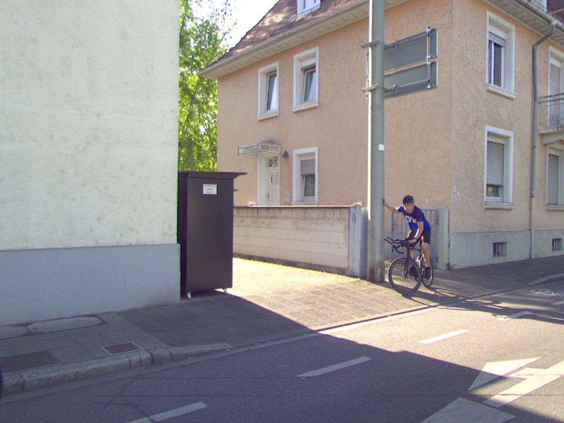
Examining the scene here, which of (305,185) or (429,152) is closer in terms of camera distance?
(429,152)

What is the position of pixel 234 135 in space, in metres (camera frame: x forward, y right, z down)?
(20.01, -2.01, -3.08)

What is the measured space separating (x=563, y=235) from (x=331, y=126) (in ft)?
29.9

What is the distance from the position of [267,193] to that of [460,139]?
837 cm

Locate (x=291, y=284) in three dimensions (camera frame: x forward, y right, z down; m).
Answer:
(8.75, 0.18, 1.31)

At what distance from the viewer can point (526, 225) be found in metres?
14.6

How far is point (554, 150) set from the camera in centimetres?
1629

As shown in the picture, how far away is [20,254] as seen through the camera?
5.89m

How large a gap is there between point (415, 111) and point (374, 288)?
20.0 feet

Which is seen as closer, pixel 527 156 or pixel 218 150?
pixel 527 156

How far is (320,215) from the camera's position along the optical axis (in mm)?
10853

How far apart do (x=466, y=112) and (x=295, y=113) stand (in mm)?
6345

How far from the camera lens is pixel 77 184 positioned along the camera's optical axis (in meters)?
6.37

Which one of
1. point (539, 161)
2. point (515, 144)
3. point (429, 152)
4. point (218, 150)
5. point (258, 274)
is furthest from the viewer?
point (218, 150)

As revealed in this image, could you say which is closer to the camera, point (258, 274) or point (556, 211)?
point (258, 274)

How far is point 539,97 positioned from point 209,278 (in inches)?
504

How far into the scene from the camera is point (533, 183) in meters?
14.9

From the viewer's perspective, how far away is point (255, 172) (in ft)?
62.1

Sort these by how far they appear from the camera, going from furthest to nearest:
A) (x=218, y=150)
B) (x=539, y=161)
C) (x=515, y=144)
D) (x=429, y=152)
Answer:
(x=218, y=150)
(x=539, y=161)
(x=515, y=144)
(x=429, y=152)

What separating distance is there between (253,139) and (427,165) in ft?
27.3

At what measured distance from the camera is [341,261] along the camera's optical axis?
10.3 meters

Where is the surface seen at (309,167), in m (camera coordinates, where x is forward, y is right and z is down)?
(16.59, 0.97, -1.50)

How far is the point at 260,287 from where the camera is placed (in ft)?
27.5
